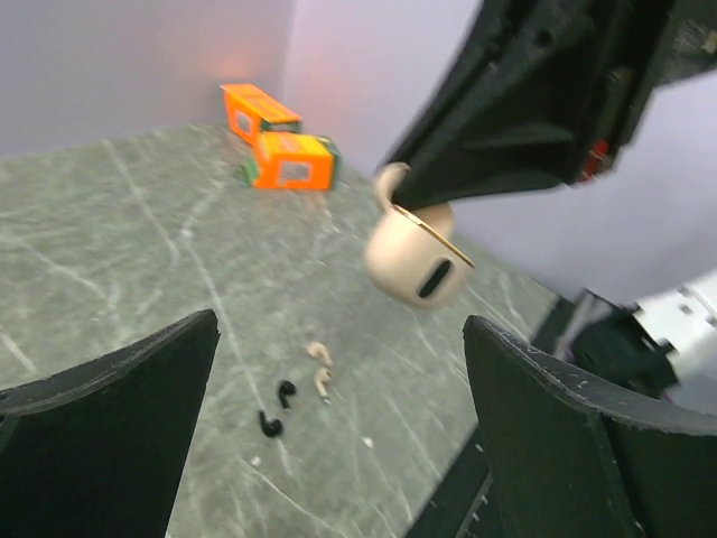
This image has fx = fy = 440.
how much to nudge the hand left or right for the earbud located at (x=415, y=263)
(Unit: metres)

Roughly 0.027 m to the right.

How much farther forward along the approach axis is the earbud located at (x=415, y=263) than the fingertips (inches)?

About 1.0 in.

